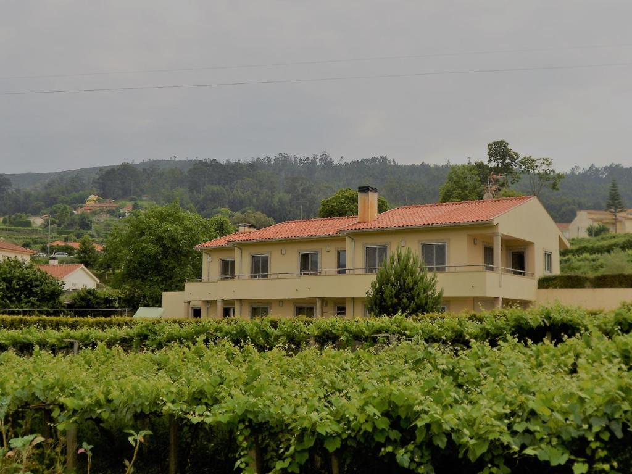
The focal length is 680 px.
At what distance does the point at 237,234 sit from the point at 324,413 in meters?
36.4

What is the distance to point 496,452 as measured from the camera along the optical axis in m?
5.50

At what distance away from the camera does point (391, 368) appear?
24.9 feet

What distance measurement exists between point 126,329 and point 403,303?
389 inches

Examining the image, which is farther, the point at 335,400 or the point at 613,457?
the point at 335,400

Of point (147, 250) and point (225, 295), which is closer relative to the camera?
point (225, 295)

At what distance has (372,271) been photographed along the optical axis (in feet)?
108

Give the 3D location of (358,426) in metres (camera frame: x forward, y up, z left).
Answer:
(6.13, -1.71, -0.39)

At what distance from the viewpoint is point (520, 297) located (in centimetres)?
3131

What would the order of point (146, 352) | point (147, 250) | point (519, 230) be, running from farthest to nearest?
point (147, 250)
point (519, 230)
point (146, 352)

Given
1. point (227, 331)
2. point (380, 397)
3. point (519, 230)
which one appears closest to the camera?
point (380, 397)

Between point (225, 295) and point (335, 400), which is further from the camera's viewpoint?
point (225, 295)

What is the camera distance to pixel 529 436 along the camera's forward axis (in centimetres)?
547

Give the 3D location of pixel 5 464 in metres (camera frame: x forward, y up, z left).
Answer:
(7.01, -2.35, 3.21)

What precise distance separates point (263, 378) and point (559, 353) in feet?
12.0

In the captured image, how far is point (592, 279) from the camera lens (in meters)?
31.3

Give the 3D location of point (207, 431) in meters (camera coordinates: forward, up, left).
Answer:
(8.31, -2.38, 1.33)

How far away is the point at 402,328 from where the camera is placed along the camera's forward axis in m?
15.7

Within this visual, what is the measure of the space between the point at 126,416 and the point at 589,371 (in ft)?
16.3

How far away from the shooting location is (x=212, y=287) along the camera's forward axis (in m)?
38.7

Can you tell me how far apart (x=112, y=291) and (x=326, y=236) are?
2622 centimetres

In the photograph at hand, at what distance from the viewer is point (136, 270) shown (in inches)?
2116

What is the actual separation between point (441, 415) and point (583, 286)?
2799 centimetres
